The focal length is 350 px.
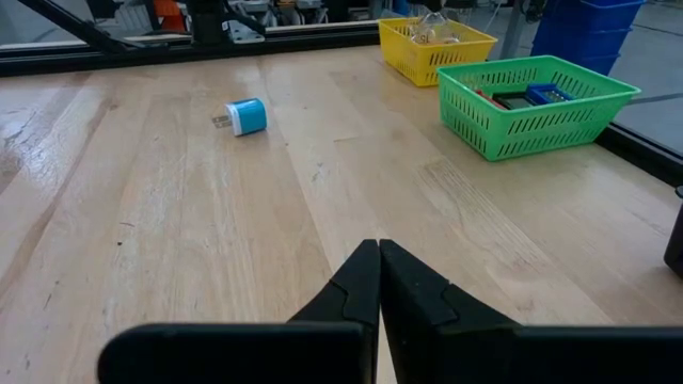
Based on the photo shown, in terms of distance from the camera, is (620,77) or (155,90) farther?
(620,77)

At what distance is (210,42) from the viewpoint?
0.549 meters

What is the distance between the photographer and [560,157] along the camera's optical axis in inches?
12.85

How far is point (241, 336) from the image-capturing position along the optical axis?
35mm

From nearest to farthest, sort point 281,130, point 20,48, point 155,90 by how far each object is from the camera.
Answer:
1. point 281,130
2. point 155,90
3. point 20,48

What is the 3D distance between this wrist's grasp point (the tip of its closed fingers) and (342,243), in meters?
0.131

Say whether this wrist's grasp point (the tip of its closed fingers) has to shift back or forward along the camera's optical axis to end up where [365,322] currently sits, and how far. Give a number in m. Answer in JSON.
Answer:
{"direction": "back", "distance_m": 0.051}

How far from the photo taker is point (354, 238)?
242 mm

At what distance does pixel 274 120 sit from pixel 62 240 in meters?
0.223

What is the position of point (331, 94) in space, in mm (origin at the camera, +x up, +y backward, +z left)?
(129, -444, 15)

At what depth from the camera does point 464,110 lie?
12.72 inches

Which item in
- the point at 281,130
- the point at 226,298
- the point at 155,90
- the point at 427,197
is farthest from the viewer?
the point at 155,90

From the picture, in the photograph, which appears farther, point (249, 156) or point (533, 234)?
point (249, 156)

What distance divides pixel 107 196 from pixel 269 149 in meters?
0.140

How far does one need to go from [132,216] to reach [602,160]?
1.337 feet

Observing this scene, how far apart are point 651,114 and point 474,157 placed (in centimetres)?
265.1

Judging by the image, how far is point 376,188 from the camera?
288 mm

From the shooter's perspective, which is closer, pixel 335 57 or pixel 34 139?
pixel 34 139

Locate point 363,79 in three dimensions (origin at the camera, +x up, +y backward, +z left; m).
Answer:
(0.162, -0.485, -0.028)

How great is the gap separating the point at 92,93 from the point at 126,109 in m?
0.082

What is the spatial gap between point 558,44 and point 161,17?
2.803 m

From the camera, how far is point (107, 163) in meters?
0.317

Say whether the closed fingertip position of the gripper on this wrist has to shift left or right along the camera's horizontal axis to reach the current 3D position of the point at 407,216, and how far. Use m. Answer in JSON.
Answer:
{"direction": "right", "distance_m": 0.037}

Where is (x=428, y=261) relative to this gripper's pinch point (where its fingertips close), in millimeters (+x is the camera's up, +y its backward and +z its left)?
(-24, -116, -45)

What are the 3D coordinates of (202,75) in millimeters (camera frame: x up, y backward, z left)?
(173, -498, 203)

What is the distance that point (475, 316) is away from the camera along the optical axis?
0.200 feet

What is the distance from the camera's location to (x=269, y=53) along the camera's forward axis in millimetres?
579
